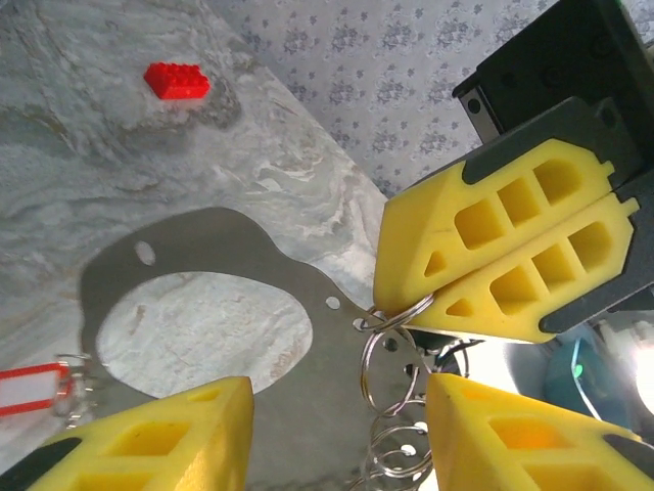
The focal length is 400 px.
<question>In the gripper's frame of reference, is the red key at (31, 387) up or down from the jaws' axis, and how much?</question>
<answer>Down: 91 millimetres</answer>
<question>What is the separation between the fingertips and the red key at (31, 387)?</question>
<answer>Approx. 210 millimetres</answer>
